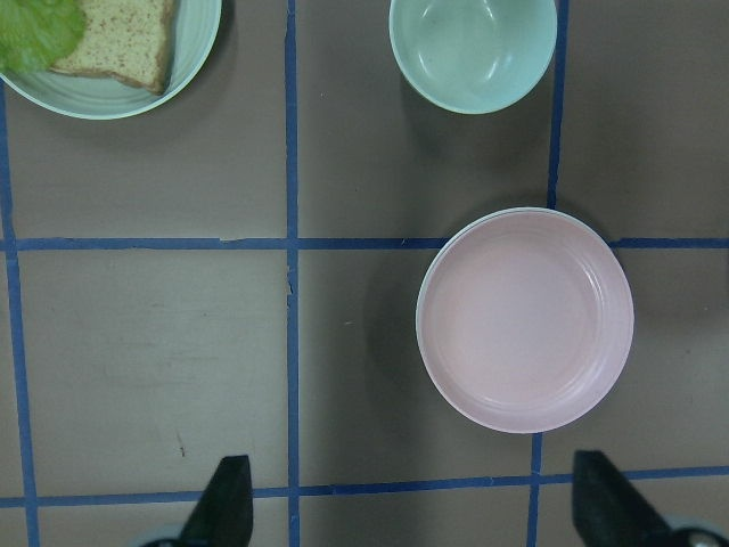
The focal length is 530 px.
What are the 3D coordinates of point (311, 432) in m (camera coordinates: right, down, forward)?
(-0.056, 0.154, 0.508)

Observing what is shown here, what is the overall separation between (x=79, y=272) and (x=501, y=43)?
0.426 metres

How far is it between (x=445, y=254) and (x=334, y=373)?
6.09 inches

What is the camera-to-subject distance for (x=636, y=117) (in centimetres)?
49.7

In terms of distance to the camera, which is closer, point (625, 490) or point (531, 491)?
point (625, 490)

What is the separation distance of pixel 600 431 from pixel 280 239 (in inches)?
14.77

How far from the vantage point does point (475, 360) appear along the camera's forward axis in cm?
50.7

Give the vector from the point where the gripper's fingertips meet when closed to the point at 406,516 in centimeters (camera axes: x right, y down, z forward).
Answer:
(2.5, 18.7, 36.9)

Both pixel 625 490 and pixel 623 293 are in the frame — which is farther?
pixel 623 293

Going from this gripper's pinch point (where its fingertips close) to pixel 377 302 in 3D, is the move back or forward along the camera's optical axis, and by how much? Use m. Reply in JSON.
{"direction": "forward", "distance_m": 0.337}

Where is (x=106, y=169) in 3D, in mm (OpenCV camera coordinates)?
(-229, -90, 459)

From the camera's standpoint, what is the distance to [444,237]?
495 millimetres

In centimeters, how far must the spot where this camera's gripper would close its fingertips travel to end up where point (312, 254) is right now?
34.0

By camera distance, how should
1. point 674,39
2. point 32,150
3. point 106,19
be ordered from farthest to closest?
point 674,39
point 32,150
point 106,19

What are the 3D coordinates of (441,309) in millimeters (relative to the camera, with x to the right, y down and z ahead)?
(67, 35, 495)

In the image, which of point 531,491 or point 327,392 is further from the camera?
point 531,491

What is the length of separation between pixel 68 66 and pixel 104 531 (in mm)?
422

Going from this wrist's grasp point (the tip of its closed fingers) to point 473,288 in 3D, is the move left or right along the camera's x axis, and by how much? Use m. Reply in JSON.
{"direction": "right", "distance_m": 0.086}

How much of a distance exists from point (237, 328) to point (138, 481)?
0.575 feet

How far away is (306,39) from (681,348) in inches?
18.56

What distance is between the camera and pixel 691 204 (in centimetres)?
51.4

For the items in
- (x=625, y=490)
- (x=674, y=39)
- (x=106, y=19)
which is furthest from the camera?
(x=674, y=39)

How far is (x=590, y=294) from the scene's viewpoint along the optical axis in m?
0.505

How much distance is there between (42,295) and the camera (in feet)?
1.533

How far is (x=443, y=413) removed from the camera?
0.518 metres

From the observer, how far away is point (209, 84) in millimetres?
458

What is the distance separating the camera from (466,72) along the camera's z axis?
47.1 cm
